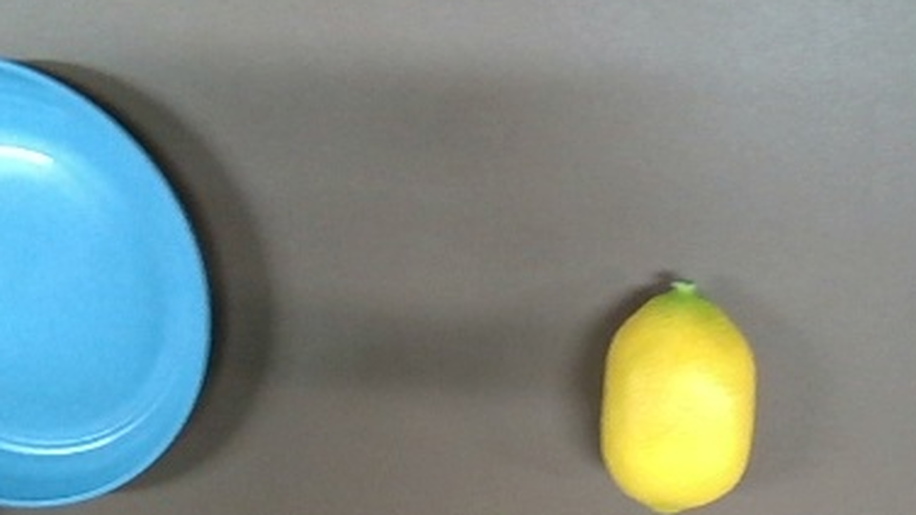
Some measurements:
Not the length, the width: how wide is the lemon, in metres? Answer: 0.056 metres.
How long is the lemon from one end to the other, in metres? Answer: 0.088 metres.
